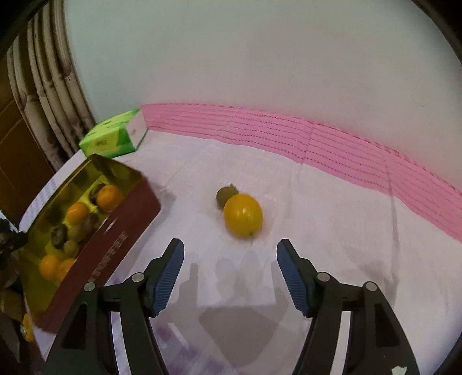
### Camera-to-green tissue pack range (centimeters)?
approximately 26.3 cm

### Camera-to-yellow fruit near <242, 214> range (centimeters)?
approximately 15.0 cm

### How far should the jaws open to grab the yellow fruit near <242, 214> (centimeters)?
approximately 3.4 cm

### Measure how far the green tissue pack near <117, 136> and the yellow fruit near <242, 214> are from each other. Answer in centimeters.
approximately 27.2 cm

